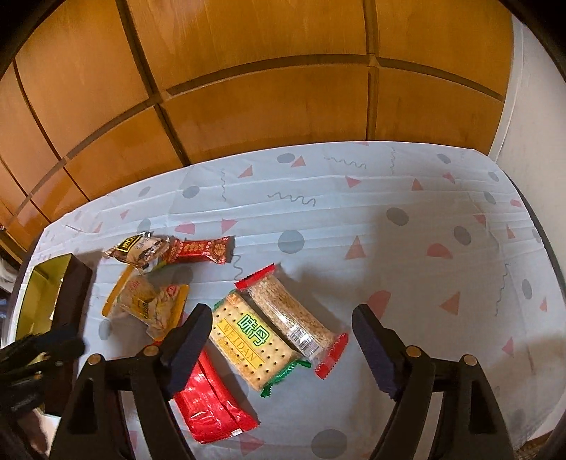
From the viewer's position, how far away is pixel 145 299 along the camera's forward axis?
0.648 feet

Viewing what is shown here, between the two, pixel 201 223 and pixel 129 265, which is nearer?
pixel 129 265

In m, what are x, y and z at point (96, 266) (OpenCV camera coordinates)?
(-0.313, 0.033, 0.269)

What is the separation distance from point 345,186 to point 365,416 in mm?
273

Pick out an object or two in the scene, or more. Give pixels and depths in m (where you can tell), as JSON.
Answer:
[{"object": "patterned cloth", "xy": [407, 255], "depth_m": 0.213}, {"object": "gold box", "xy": [42, 294]}, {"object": "cracker pack", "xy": [248, 340], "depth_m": 0.173}, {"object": "red packet", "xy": [209, 400], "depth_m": 0.147}, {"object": "sesame bar pack", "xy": [294, 315], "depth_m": 0.177}]

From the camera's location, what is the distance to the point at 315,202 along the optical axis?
0.273 meters

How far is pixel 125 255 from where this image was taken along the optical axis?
0.231 m

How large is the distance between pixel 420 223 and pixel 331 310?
16.0cm

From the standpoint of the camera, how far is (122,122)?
0.973 ft

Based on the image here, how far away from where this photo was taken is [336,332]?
18.3cm

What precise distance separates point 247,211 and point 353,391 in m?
0.239

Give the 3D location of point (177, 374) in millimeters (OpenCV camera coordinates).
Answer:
(-40, 49, 66)

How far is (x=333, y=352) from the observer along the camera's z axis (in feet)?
0.533

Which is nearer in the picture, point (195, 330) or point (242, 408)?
point (195, 330)

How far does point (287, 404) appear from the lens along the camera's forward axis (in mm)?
149

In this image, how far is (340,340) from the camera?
0.550 feet

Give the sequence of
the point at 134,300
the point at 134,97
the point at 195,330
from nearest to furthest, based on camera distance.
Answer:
the point at 195,330
the point at 134,300
the point at 134,97

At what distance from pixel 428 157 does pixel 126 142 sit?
1.976ft
